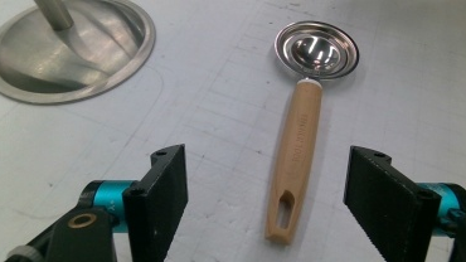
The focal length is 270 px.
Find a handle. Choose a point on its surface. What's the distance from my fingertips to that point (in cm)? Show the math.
Where the fingertips would meet: pixel (263, 169), depth ≈ 11.4 cm
Handle: pixel (299, 135), depth ≈ 18.8 cm
Forward = object depth - fingertip depth = 18.8 - 11.4 = 7.4 cm
Right of the fingertips ≈ 3.0 cm
Down from the fingertips ≈ -1.8 cm
Distance = √(forward² + right² + down²) = √(7.4² + 3.0² + (-1.8)²) = 8.2 cm
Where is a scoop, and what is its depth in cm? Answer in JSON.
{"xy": [318, 53], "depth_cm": 24.4}
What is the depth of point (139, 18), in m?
0.269
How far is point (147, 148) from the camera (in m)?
0.200
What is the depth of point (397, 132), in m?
0.214
